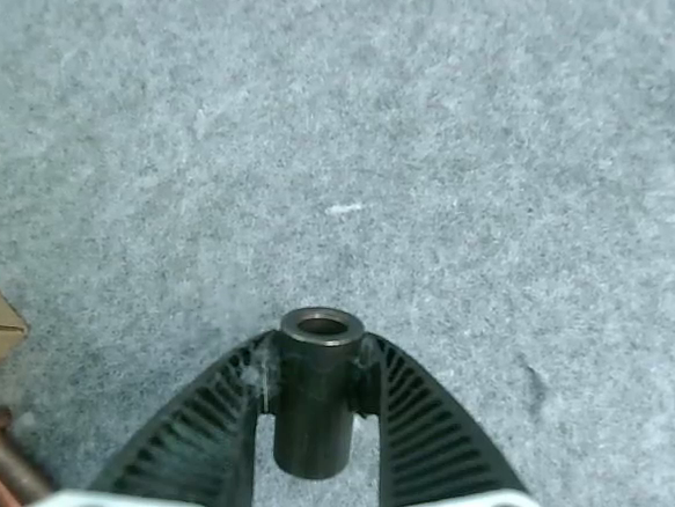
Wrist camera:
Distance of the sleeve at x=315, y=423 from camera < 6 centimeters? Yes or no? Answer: No
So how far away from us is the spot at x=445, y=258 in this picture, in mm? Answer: Approximately 180 millimeters
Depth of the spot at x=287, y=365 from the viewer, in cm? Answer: Approximately 11.8 centimeters
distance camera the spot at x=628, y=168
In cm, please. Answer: Approximately 17.6 centimeters
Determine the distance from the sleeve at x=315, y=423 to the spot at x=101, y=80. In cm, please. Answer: Approximately 16.5 centimeters
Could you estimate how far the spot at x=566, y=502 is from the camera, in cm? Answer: Approximately 16.2 centimeters
